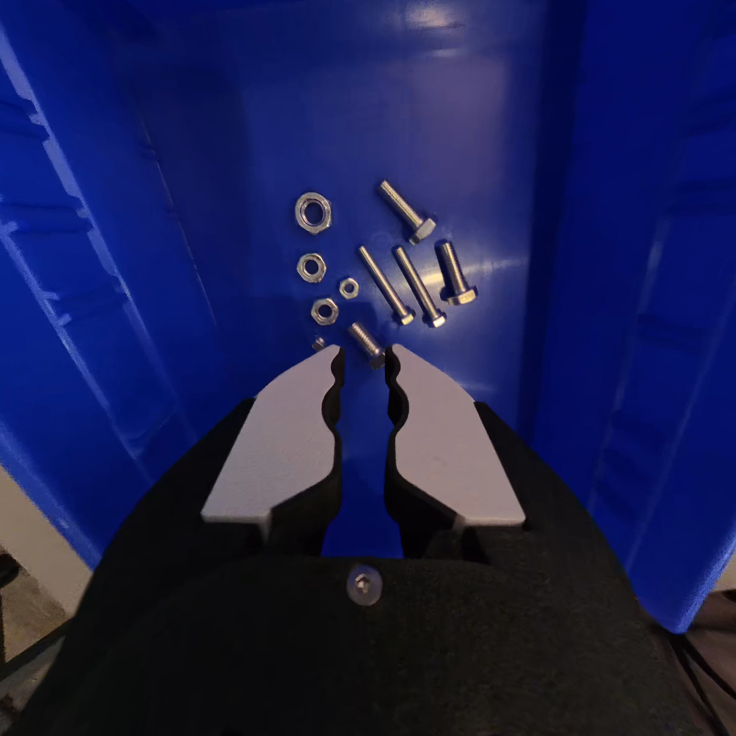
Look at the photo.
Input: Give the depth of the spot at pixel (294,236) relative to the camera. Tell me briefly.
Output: The camera is 14.8 cm from the spot at pixel (294,236).
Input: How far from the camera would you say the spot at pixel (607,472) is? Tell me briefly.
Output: Depth: 15.8 cm.
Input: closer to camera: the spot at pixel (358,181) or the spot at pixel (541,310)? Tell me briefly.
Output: The spot at pixel (358,181) is closer to the camera.
